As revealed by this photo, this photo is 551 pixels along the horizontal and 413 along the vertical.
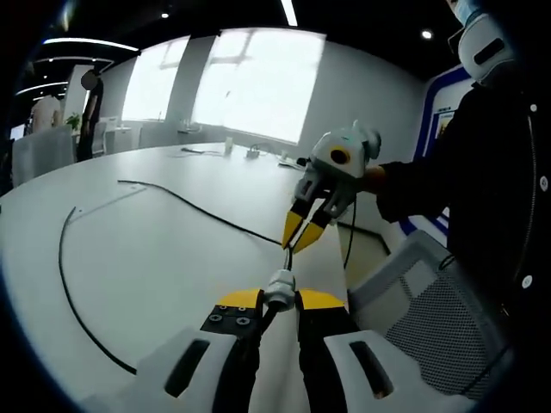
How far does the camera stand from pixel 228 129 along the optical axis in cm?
236.0

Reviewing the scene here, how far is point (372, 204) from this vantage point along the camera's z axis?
232.5 cm

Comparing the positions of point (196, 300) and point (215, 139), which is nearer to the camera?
point (196, 300)

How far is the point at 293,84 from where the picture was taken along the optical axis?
2.018 m

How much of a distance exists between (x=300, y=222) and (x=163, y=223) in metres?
0.289

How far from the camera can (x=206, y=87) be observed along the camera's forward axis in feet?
7.352

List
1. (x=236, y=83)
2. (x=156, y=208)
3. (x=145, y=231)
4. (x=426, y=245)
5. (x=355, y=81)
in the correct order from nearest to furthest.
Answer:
1. (x=426, y=245)
2. (x=145, y=231)
3. (x=156, y=208)
4. (x=355, y=81)
5. (x=236, y=83)

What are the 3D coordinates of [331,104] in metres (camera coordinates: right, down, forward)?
(0.667, -1.303, 1.954)

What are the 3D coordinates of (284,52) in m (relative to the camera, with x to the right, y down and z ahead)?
(0.082, -2.190, 1.873)

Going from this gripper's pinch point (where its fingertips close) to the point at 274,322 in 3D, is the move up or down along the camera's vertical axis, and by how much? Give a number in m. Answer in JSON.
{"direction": "down", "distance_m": 0.091}

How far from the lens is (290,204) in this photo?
0.627 m

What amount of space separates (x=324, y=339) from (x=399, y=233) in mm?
2434

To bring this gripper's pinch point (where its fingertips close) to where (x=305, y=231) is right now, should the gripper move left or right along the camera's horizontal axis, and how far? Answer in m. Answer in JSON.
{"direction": "right", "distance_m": 0.031}

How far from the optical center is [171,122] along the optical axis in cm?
242.0

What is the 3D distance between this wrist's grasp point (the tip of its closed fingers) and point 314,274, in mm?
220

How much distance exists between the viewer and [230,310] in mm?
81

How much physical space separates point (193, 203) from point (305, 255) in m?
0.314

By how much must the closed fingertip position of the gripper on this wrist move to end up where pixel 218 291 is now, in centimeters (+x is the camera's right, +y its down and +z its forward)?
(-8.9, 5.9, 11.4)

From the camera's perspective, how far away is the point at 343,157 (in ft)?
0.717

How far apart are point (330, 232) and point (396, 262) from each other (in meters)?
0.259

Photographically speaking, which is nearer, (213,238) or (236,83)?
(213,238)

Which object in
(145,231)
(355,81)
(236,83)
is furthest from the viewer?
(236,83)

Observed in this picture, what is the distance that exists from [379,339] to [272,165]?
49.42 inches

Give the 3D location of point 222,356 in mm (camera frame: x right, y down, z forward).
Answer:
(-19, 49, 44)

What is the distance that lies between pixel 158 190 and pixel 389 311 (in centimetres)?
62.2

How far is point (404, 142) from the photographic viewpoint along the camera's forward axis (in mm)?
1849

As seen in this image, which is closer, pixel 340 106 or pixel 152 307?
pixel 152 307
